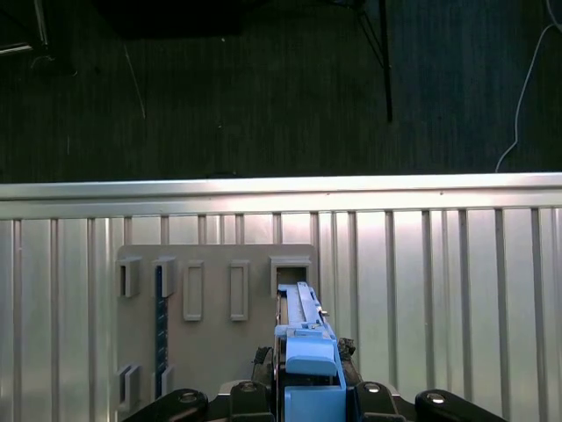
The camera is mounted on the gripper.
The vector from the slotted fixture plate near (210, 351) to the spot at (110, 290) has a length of 0.123 metres.
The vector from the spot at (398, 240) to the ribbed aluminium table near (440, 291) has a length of 0.070 metres.
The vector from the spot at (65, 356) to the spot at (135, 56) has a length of 1.120 metres.
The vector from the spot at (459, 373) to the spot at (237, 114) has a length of 1.030 metres.
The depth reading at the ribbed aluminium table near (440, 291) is 0.367 metres.
